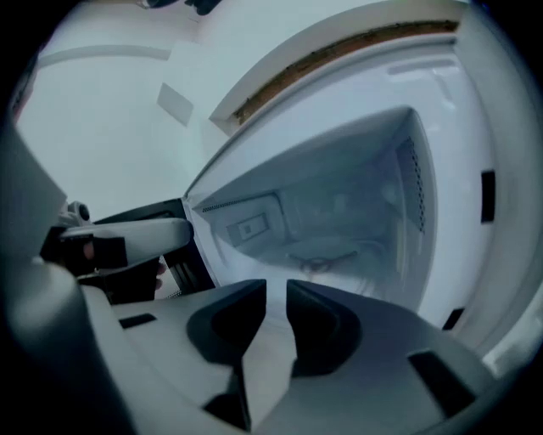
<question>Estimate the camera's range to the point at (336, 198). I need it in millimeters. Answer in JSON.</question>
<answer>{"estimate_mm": 313}</answer>
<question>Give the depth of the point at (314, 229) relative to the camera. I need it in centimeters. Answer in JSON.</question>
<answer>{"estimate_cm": 37.5}</answer>
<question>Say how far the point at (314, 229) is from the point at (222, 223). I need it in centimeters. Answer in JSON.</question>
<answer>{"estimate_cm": 25.8}</answer>
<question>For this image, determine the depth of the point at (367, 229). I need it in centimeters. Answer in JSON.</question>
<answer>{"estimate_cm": 27.5}</answer>
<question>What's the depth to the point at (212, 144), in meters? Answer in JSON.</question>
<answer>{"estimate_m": 0.482}</answer>
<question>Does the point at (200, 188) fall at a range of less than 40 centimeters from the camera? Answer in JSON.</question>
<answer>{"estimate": true}</answer>
